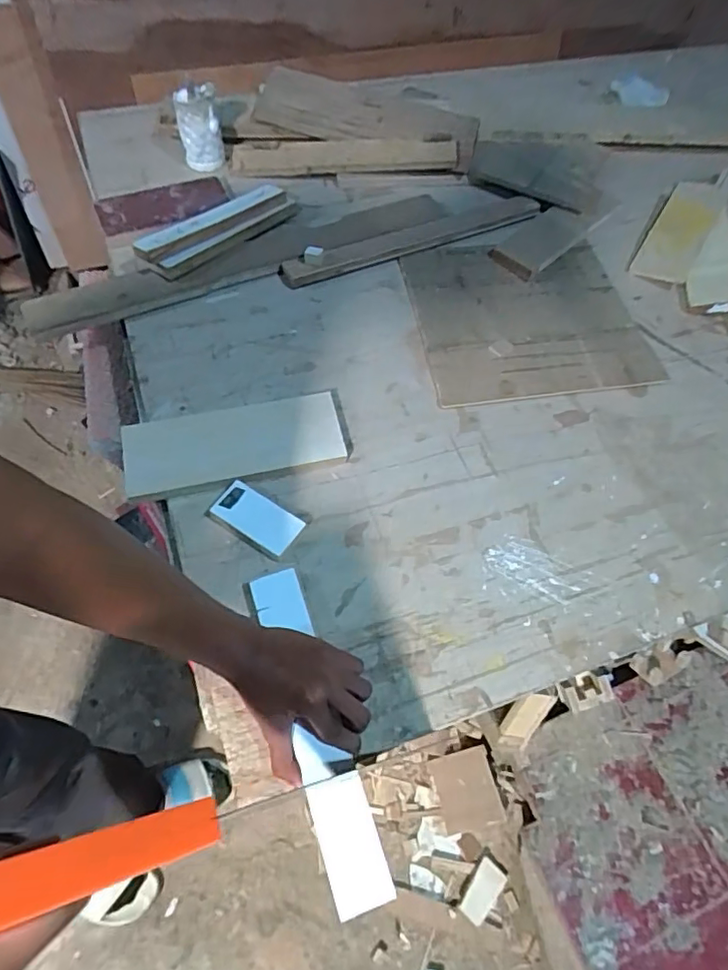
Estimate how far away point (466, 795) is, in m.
1.090
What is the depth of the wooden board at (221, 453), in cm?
66.5
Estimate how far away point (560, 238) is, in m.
0.899
